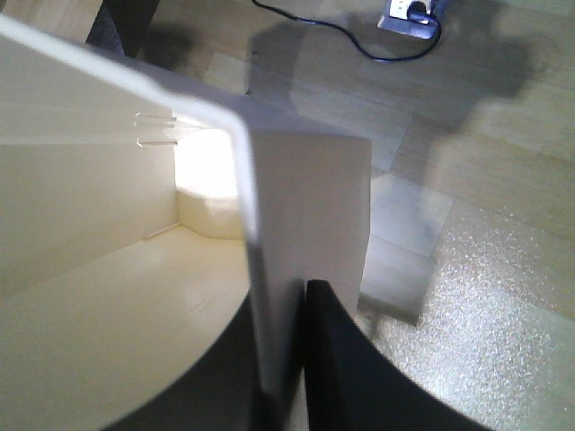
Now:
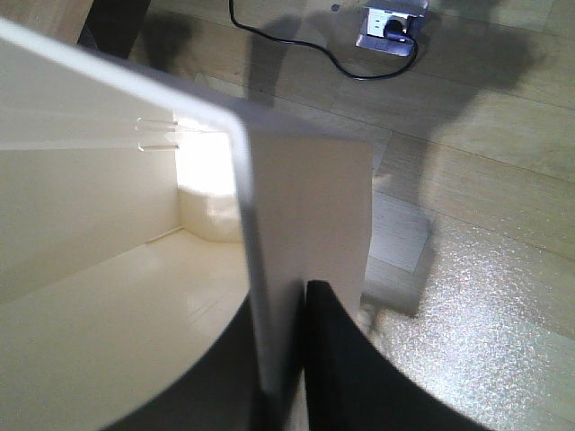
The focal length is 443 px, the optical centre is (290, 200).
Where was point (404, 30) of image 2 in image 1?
[428, 12]
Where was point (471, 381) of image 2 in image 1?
[484, 368]
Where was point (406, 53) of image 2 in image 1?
[429, 36]
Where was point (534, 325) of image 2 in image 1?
[550, 313]
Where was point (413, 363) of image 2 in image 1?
[426, 348]
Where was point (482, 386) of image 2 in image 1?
[495, 373]
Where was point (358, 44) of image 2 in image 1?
[379, 25]
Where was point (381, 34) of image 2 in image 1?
[404, 15]
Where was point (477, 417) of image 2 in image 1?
[489, 403]
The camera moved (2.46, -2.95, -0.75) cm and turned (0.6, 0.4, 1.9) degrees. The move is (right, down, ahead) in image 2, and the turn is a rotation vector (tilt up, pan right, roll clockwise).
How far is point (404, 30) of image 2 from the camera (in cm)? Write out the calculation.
Match in image 1: (428, 12)
Lens distortion: small
Without the rotation = (428, 12) rotated by (-0.6, -0.4, -1.9) degrees = (418, 13)
Parallax in y = 13 - 30 = -17 px
Pixels from centre = 13 - 200 = -187 px
Depth = (focal length * move down - pixels from centre * move ahead) / parallax = (443 * (-2.95) - (-187) * (-0.75)) / (-17) = (-1306.85 - 140.25) / (-17) = -1447.1 / (-17) = 85.1 cm
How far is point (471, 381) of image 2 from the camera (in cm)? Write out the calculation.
Match in image 1: (484, 368)
Lens distortion: small
Without the rotation = (484, 368) rotated by (-0.6, -0.4, -1.9) degrees = (487, 366)
Parallax in x = 487 - 471 = 16 px
Pixels from centre = 487 - 290 = 197 px
Depth = (focal length * move right - pixels from centre * move ahead) / parallax = (443 * 2.46 - 197 * (-0.75)) / 16 = (1089.78 - (-147.75)) / 16 = 1237.53 / 16 = 77.3 cm
